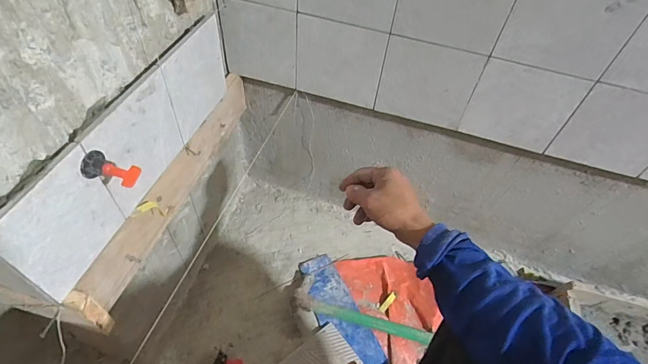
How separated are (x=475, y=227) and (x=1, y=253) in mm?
843

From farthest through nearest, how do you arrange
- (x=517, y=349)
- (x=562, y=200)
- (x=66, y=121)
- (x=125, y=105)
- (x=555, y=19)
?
(x=562, y=200) > (x=555, y=19) > (x=125, y=105) > (x=66, y=121) > (x=517, y=349)

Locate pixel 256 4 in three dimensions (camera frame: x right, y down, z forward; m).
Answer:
(-0.110, -0.289, 0.624)

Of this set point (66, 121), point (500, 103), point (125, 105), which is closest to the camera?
point (66, 121)

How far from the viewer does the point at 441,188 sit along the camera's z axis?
842 millimetres

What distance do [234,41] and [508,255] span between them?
0.780 m

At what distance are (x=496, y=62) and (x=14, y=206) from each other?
620mm

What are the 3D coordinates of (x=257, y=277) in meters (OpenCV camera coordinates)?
(-0.155, 0.224, 0.898)

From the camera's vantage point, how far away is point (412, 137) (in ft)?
2.495

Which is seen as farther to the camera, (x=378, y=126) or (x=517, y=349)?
(x=378, y=126)

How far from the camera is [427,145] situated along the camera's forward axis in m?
0.761

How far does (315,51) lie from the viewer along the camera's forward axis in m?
0.659

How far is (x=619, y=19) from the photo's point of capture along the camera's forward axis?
1.614ft

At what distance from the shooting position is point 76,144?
0.409m

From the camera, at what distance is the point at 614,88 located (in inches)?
21.17

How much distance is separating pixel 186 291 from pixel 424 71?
2.209ft

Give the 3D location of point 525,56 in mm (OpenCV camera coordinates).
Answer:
(294, -183, 561)

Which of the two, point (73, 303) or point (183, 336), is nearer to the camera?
point (73, 303)

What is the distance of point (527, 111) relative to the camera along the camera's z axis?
61.0cm

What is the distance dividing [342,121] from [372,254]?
1.137ft

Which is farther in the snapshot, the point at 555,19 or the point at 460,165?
the point at 460,165

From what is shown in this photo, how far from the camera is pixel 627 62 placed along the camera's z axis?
535mm

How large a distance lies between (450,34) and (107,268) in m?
0.581
